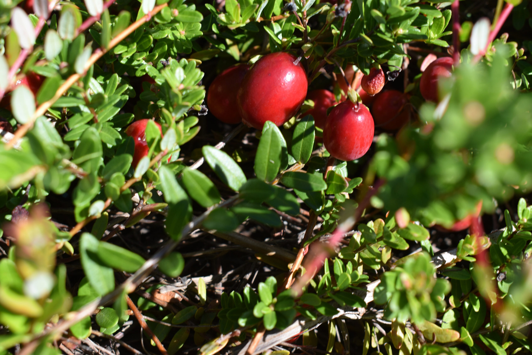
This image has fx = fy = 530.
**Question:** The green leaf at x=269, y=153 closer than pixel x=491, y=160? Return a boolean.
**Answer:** false

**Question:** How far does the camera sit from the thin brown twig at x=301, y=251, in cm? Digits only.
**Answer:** 12.6

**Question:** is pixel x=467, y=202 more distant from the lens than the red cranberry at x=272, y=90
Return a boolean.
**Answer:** false

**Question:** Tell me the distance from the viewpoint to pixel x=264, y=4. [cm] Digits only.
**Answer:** 12.6

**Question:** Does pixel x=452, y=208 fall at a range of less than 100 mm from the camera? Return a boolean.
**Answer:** true

